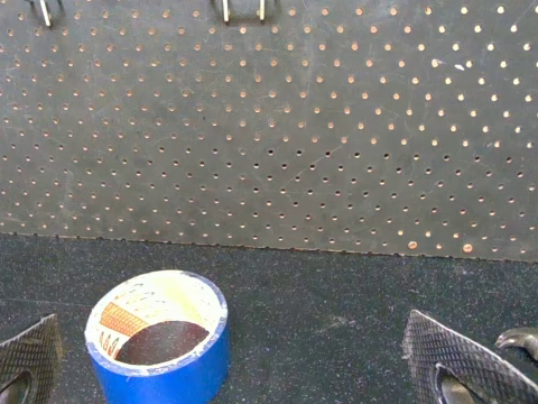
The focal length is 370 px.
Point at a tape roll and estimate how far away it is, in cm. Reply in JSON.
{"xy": [157, 326], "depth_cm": 29.1}
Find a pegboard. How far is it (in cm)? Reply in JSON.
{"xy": [359, 125], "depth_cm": 31.3}
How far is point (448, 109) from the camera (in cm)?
29.9
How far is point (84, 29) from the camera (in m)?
0.308
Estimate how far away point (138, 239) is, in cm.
39.4
